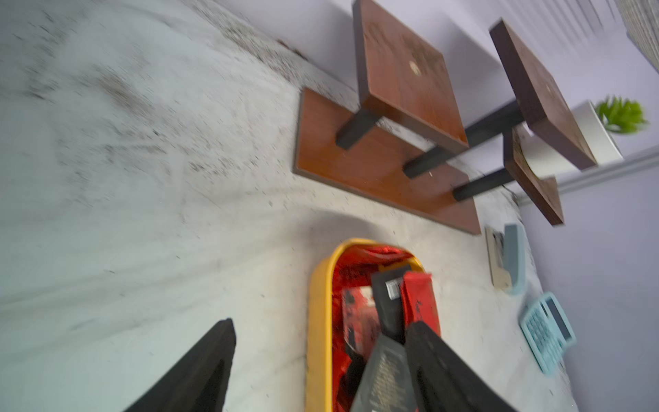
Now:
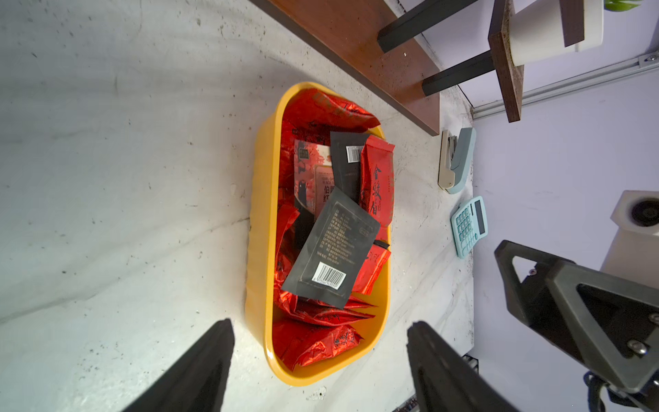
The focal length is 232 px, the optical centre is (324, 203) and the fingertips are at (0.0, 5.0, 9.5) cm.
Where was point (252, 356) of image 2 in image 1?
out of view
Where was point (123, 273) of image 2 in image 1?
out of view
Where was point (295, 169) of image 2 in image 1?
[343, 316]
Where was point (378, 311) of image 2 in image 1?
out of view
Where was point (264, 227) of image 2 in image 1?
[321, 373]
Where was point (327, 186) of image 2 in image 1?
[373, 326]
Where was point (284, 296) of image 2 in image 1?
out of view
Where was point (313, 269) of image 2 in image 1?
out of view
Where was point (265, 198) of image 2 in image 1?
[320, 345]
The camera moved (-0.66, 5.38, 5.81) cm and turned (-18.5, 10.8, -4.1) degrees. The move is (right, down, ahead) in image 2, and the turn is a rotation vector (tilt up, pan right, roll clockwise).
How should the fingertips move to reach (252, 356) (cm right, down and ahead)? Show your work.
In image 1: out of view, so can't triangulate
Depth ≈ 22.6 cm
Right of the camera ≈ -7.0 cm
Down from the camera ≈ 14.0 cm
From the fingertips = (right, down, depth) - fingertips = (-7.0, 14.0, 22.6) - (0.0, 5.0, 9.5) = (-7.0, 9.0, 13.1) cm
Would closing now pinch that exact spot? no
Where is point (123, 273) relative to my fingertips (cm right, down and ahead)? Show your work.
In image 1: out of view, so can't triangulate
Depth ≈ 16.6 cm
Right of the camera ≈ -14.4 cm
Down from the camera ≈ 4.7 cm
From the fingertips = (right, down, depth) - fingertips = (-14.4, 4.7, 16.6) - (0.0, 5.0, 9.5) = (-14.4, -0.3, 7.1) cm
Would closing now pinch that exact spot? no
